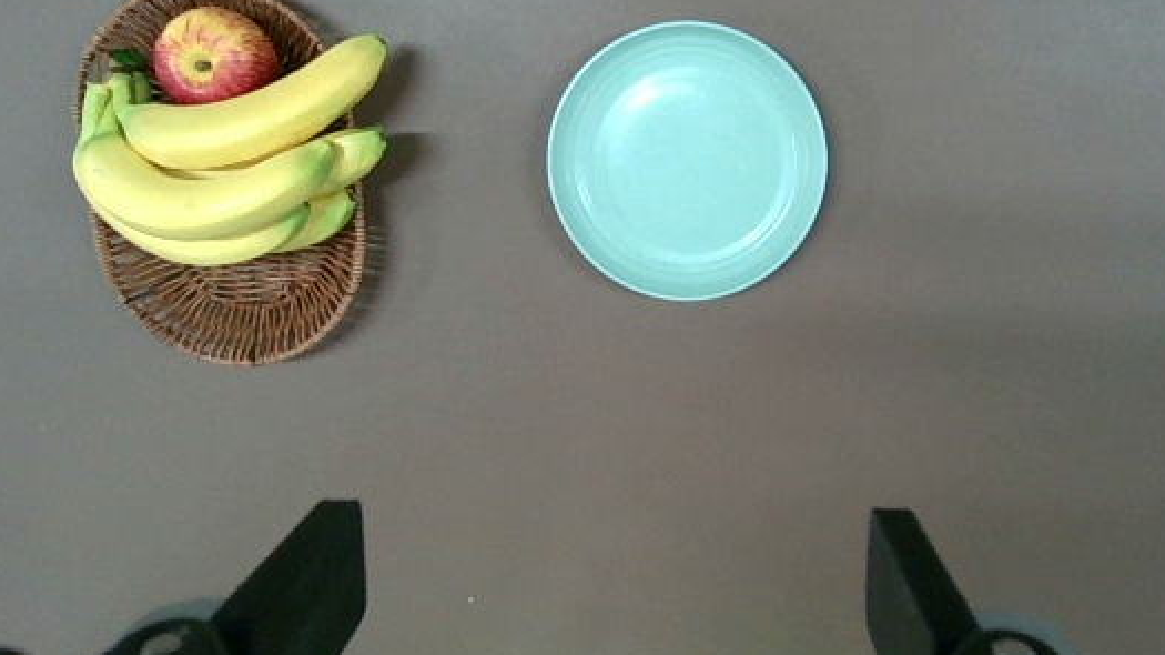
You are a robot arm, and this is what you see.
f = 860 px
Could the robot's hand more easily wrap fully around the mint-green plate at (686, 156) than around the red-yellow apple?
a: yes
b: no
b
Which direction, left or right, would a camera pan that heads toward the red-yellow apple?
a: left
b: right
a
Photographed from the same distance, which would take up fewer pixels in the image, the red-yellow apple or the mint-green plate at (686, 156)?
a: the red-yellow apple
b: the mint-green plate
a
